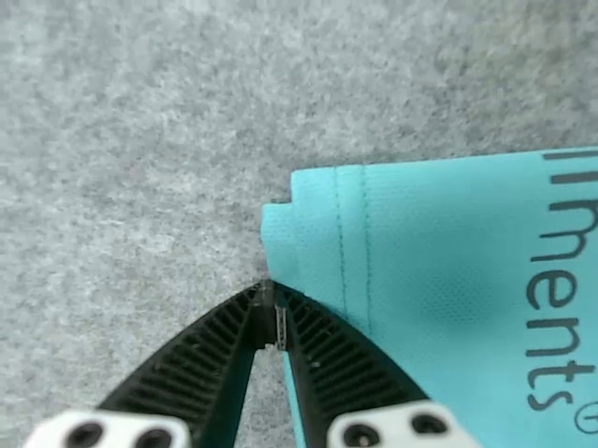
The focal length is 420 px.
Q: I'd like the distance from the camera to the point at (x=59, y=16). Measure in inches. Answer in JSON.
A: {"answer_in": 3.9}
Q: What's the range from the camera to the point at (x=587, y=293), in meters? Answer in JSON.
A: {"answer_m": 0.106}
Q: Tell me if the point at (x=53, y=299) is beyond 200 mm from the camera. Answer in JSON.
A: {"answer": false}
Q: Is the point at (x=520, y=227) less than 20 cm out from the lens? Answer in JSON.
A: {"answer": true}
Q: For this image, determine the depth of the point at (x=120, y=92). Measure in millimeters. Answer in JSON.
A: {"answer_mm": 104}
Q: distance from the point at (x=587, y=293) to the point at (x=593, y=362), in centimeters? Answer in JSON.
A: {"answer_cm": 2.1}
